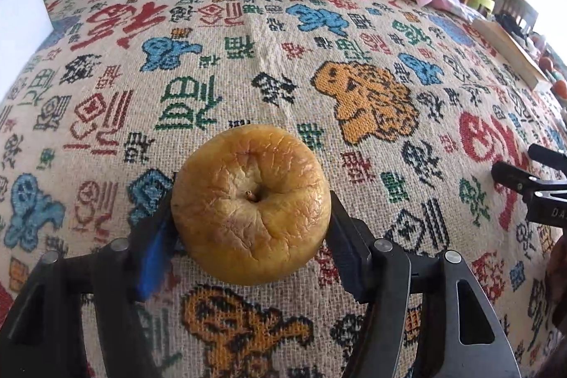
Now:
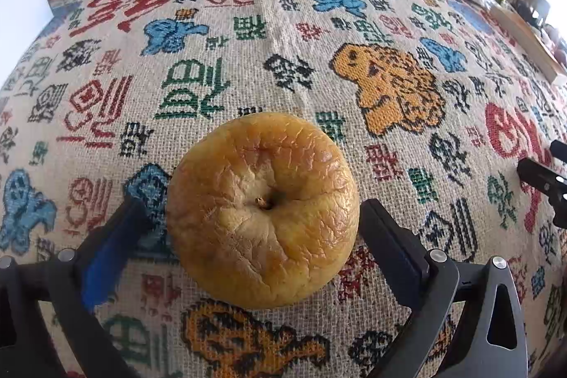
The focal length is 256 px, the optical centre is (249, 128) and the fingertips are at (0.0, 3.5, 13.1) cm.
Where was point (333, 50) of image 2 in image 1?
[314, 68]
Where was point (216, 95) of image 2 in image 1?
[210, 109]
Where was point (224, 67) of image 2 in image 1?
[216, 84]
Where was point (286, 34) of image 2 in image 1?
[272, 53]
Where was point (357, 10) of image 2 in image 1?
[340, 29]
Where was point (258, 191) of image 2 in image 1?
[247, 186]
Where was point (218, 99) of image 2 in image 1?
[212, 112]
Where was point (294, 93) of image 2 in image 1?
[278, 107]
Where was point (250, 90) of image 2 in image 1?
[239, 105]
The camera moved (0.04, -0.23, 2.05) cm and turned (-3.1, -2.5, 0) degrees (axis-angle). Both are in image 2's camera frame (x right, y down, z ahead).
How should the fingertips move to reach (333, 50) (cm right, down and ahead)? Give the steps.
Same point in image 1: (314, 68)
Lens distortion: small
Corrected for the turn = (314, 68) rotated by (3.1, 2.5, 0) degrees = (327, 52)
Disparity in x = 327 − 333 = -6 px, too small to triangulate
Depth ≈ 18.4 cm
Right of the camera ≈ 6.5 cm
Down from the camera ≈ -6.0 cm
From the fingertips = (right, down, depth) − fingertips = (6.5, -6.0, 18.4) − (0.0, 3.5, 13.1) = (6.5, -9.5, 5.3) cm
Between the fingers? no
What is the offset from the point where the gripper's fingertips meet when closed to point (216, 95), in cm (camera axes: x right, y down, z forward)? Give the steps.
Same point in image 1: (210, 109)
Lens distortion: small
Corrected for the turn = (210, 109) rotated by (3.1, 2.5, 0) degrees = (221, 95)
Disparity in x = 221 − 216 = 5 px, too small to triangulate
Depth ≈ 15.6 cm
Right of the camera = (x − centre x) × depth / focal length = (216 − 249) × 15.6 / 256 = -2.0 cm
Down from the camera = (y − centre y) × depth / focal length = (95 − 128) × 15.6 / 256 = -2.0 cm
From the fingertips = (right, down, depth) − fingertips = (-2.0, -2.0, 15.6) − (0.0, 3.5, 13.1) = (-2.0, -5.5, 2.5) cm
Between the fingers? no
